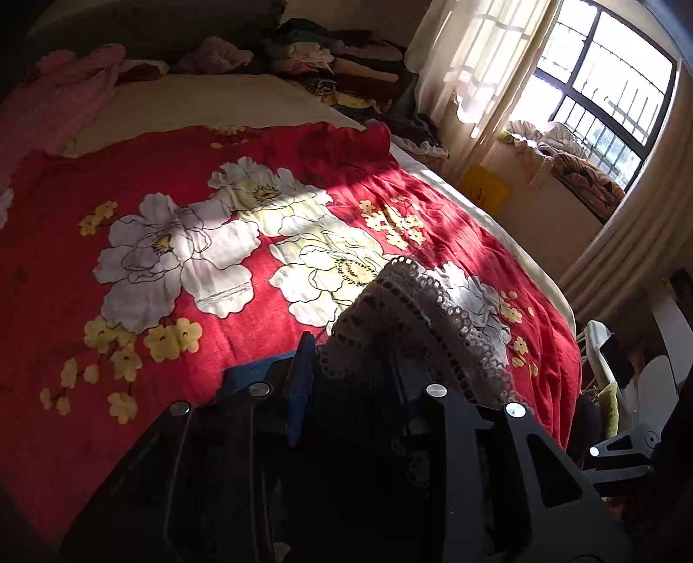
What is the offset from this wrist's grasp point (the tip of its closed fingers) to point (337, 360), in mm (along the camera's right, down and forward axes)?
(-4, 5, -6)

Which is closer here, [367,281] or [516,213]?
[367,281]

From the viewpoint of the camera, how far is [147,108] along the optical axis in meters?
0.494

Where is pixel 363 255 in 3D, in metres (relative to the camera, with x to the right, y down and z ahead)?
(0.019, -0.023, 0.288)

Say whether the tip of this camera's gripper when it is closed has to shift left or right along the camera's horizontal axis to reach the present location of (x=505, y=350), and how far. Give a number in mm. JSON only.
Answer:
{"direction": "right", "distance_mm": 184}

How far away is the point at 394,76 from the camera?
146.2cm

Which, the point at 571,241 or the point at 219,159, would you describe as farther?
the point at 571,241

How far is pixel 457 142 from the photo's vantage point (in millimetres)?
1496

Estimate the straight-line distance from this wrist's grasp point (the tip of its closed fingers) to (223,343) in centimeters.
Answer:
9.3

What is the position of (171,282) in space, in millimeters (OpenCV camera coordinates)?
(-138, 4, 179)

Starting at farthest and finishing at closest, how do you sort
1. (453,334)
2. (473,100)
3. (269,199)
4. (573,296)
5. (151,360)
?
(473,100) > (573,296) > (269,199) > (151,360) > (453,334)

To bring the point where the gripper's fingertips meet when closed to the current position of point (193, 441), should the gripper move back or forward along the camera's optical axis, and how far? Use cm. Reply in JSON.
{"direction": "back", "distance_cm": 7.6}

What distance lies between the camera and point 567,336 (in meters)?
0.307

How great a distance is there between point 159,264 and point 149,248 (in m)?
0.023

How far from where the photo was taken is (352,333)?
4.87 inches

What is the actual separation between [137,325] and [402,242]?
1.000 feet

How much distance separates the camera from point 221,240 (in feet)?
0.740

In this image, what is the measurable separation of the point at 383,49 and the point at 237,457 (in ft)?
6.935

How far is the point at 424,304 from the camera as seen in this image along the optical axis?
113mm

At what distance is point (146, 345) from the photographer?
0.465 ft

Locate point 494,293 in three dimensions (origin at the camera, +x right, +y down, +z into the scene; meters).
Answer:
(0.194, 0.021, 0.310)

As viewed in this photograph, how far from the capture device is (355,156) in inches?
18.46

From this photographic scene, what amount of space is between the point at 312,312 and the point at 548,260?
5.405 ft

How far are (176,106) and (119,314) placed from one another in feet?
2.365

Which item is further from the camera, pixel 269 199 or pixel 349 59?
pixel 349 59

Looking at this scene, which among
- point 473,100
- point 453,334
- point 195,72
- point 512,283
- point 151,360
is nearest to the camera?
point 453,334
